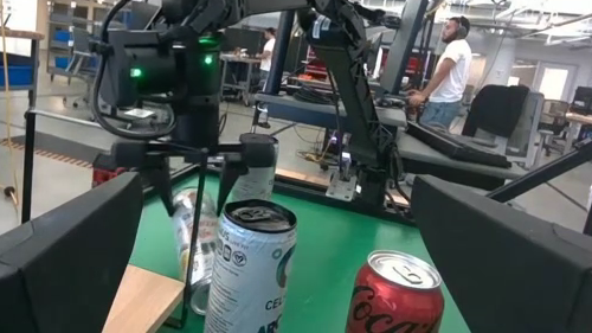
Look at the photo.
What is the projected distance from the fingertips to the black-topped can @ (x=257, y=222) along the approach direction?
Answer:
~129 mm
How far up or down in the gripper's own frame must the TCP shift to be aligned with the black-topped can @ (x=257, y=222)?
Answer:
down by 98 mm
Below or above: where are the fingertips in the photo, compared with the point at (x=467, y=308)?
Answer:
above
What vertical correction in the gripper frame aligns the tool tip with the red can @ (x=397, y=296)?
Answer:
down by 148 mm
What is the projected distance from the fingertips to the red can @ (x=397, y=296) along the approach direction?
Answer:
~112 mm
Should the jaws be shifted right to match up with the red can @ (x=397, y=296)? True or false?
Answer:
true
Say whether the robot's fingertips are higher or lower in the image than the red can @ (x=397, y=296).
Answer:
higher
